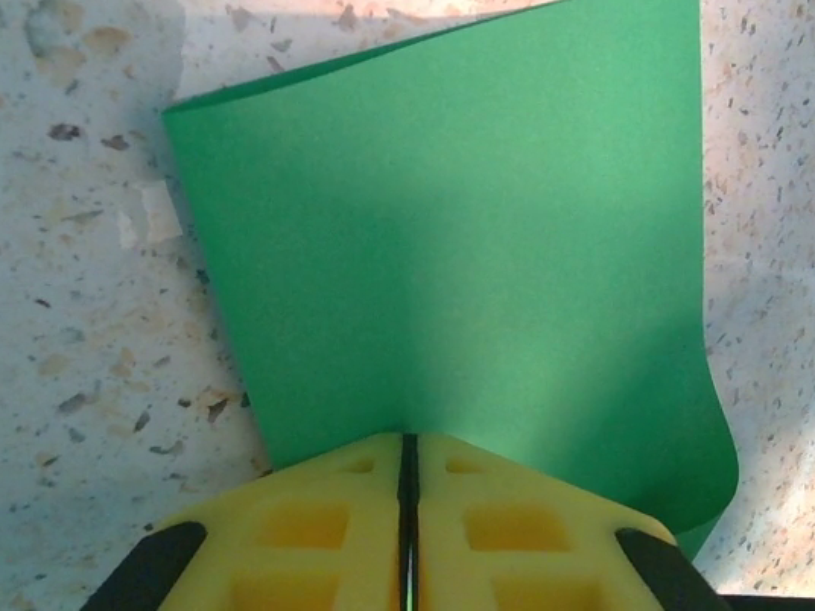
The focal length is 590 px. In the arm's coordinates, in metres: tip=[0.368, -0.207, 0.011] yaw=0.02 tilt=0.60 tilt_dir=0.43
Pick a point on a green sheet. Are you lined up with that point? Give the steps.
Green sheet: pixel (450, 222)
Where the gripper would land if lowered straight down: (404, 457)
Offset right in the picture ≈ 0.006 m
Offset up in the picture ≈ 0.038 m
Picture right, in the arm's axes = (cos(yaw), sin(yaw)) = (cos(0.02), sin(0.02)) = (1.000, 0.020)
Picture up, in the arm's axes = (-sin(yaw), cos(yaw)) = (-0.020, 1.000)
Move = offset right × picture right + offset up × picture up = 0.006 × (1.000, 0.020) + 0.038 × (-0.020, 1.000) = (0.005, 0.038) m
New position = tip + move = (0.368, -0.207) + (0.005, 0.038) = (0.373, -0.169) m
Length of the move = √(0.005² + 0.038²) = 0.038 m
Lined up (within 0.02 m)? 0.038 ≥ 0.02, so no
